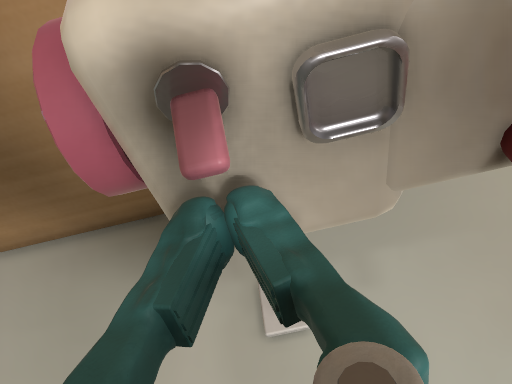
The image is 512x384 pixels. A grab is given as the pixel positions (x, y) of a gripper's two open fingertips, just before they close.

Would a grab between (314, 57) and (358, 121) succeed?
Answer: No

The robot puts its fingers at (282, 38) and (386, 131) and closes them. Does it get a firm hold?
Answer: Yes

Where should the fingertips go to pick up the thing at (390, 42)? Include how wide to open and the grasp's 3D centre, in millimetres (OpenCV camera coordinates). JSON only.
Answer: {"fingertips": [[256, 104], [440, 67]], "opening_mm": 55, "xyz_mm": [27, -32, 111]}

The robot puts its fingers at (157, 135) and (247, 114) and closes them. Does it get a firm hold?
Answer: Yes

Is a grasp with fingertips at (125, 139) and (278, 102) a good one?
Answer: Yes

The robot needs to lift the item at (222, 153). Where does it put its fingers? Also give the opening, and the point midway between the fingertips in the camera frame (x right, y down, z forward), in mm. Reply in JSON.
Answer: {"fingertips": [[137, 130], [261, 107]], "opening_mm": 37, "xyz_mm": [-16, -21, 109]}

